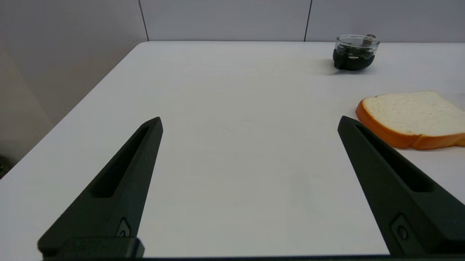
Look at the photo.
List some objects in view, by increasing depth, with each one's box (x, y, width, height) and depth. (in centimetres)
bread slice: [356, 91, 109, 58], 30.0 cm
glass jar: [333, 35, 47, 36], 42.7 cm

